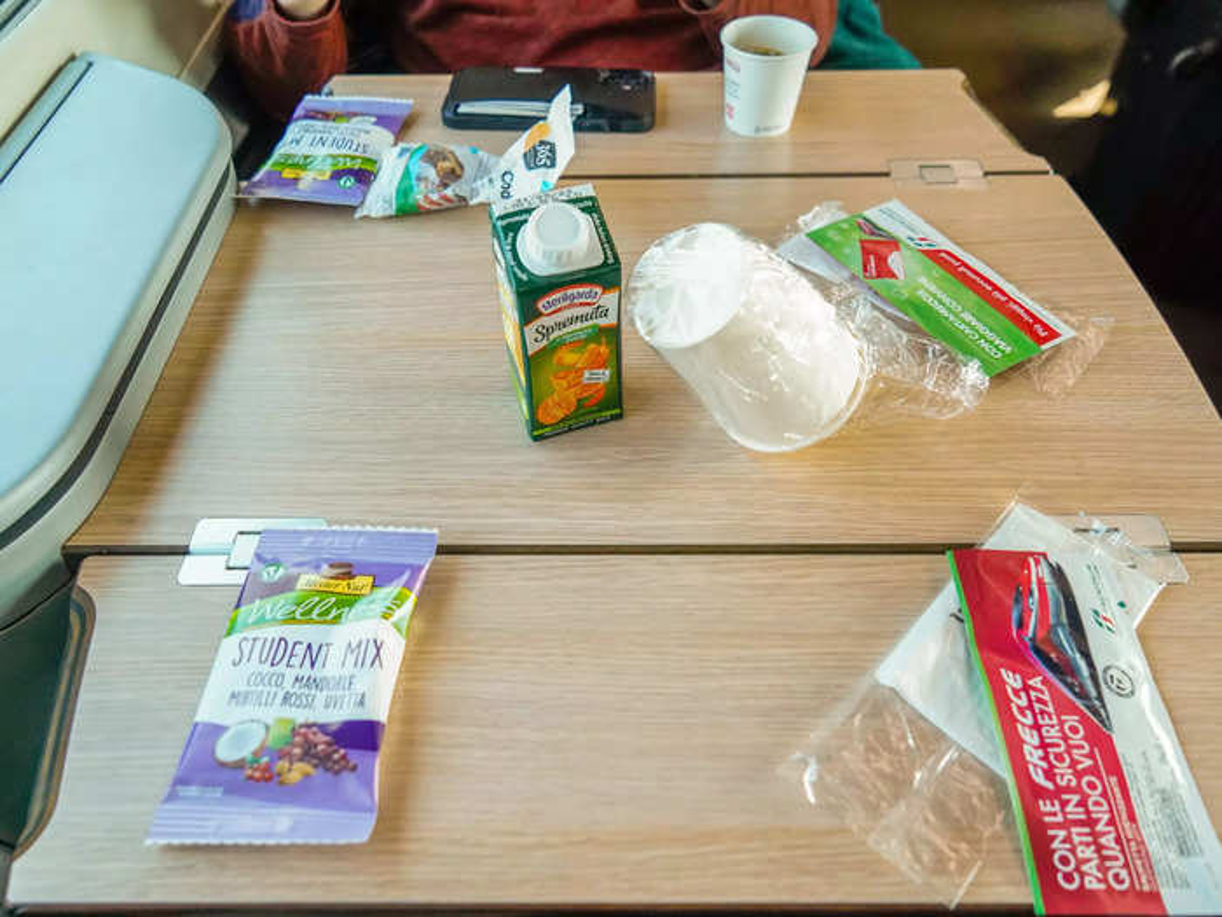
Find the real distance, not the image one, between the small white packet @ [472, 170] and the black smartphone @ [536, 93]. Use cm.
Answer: 8.7 centimetres
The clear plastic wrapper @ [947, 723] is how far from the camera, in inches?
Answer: 16.2 inches
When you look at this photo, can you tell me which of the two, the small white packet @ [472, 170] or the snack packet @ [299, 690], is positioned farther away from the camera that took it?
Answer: the small white packet
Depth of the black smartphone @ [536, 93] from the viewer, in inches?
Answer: 27.1 inches
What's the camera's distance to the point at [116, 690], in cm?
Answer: 42.4 centimetres
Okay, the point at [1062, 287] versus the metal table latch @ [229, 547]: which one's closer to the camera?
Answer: the metal table latch @ [229, 547]
